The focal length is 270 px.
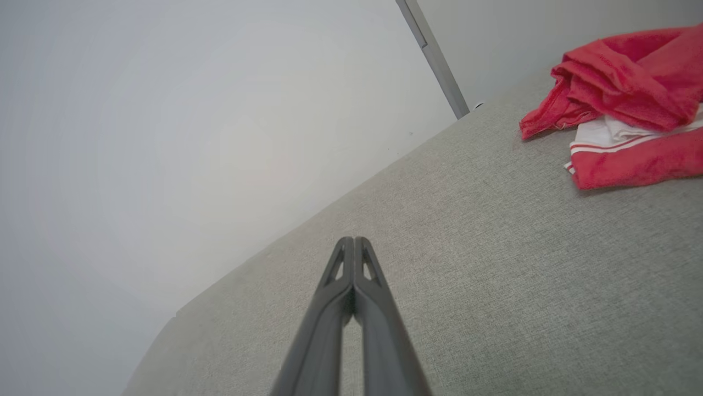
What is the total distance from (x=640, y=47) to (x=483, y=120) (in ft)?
0.522

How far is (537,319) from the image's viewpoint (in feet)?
0.532

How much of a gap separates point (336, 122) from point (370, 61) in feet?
0.441

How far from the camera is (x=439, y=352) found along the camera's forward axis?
186mm

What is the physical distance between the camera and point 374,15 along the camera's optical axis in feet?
1.597

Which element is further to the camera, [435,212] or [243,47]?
[243,47]

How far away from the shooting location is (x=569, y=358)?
0.464ft

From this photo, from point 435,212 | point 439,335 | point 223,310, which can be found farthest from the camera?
point 223,310

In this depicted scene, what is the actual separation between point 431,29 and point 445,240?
0.437 m

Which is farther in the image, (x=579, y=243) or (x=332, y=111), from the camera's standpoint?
(x=332, y=111)

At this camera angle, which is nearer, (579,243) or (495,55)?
(579,243)

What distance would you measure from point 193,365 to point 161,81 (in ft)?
1.651

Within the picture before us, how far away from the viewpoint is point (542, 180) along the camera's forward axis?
22.3 cm

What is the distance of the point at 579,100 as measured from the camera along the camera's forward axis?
22.6 centimetres

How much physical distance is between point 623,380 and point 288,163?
560 millimetres

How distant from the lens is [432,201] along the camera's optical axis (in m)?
0.297

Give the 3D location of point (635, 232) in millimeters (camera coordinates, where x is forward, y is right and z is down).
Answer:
(156, 174, 23)

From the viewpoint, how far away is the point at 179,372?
1.334 ft

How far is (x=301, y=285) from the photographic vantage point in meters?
0.342

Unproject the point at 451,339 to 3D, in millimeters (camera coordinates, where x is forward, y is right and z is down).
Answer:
(186, 71, 100)

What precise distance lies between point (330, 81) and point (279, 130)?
144 millimetres

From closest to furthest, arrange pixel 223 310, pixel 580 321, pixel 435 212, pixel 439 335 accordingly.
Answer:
pixel 580 321 < pixel 439 335 < pixel 435 212 < pixel 223 310

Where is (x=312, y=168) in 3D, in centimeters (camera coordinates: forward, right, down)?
(59.4, -8.1, -6.1)
